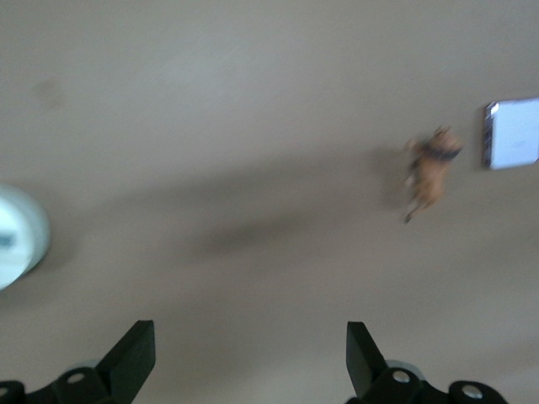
Say how far the tool tip is from the lion statue seen at (432, 168). I need it in mm. -> 333 millimeters
